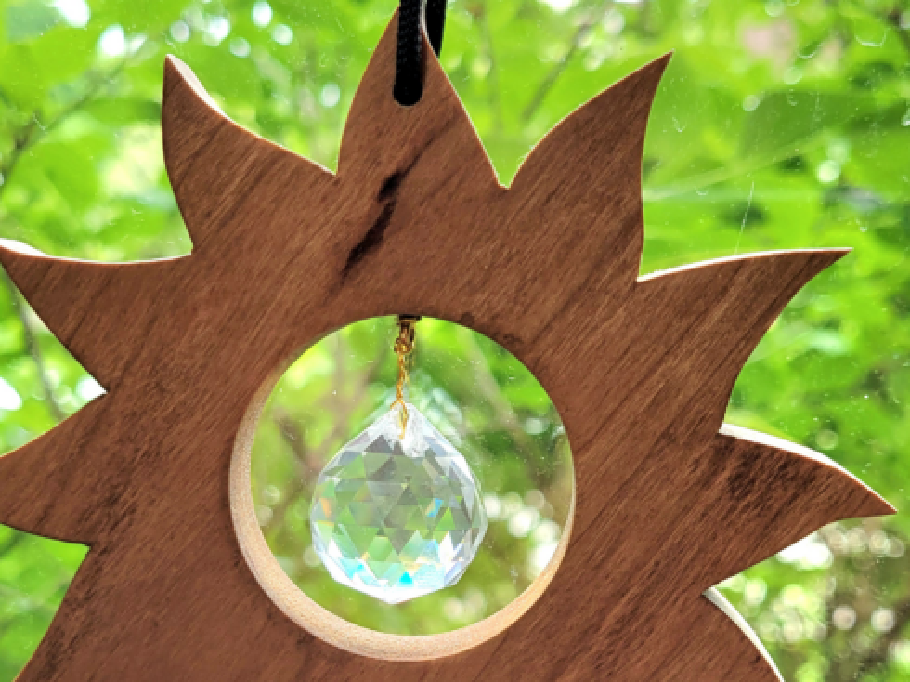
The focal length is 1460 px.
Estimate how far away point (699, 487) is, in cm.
21.0
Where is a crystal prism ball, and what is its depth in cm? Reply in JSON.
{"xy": [398, 511], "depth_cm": 22.3}
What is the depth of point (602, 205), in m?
0.203
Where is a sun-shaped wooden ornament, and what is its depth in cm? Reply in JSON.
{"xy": [355, 679], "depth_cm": 21.8}
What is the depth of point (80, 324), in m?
0.209
